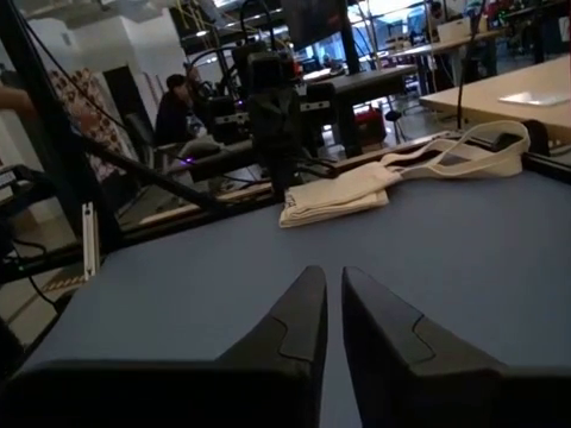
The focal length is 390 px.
Identify the one closer to the camera: the point at x=357, y=303 or the point at x=501, y=359. Answer: The point at x=357, y=303 is in front.
Depth-wise, the point at x=257, y=221 or the point at x=251, y=55: which comes first? Answer: The nearer one is the point at x=251, y=55.
Depth of the point at x=543, y=328 from the viewer? Answer: Depth: 30.8 cm.
Check: the point at x=495, y=315 nearer than 48 cm to camera? (yes/no) Answer: yes
